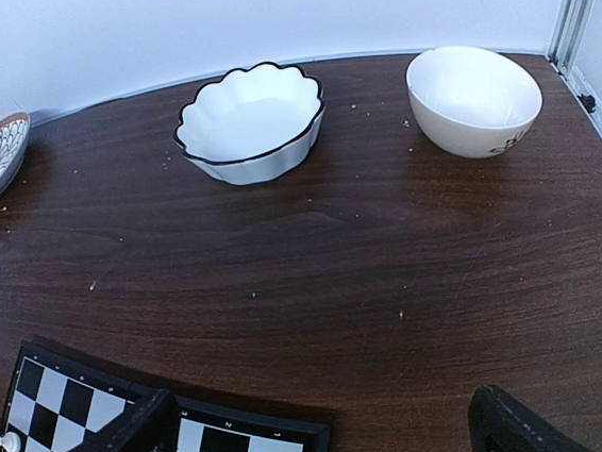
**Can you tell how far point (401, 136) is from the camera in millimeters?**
321 millimetres

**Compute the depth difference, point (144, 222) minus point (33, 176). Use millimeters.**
-88 millimetres

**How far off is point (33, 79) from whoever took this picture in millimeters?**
439 millimetres

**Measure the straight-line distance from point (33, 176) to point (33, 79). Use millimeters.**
178 millimetres

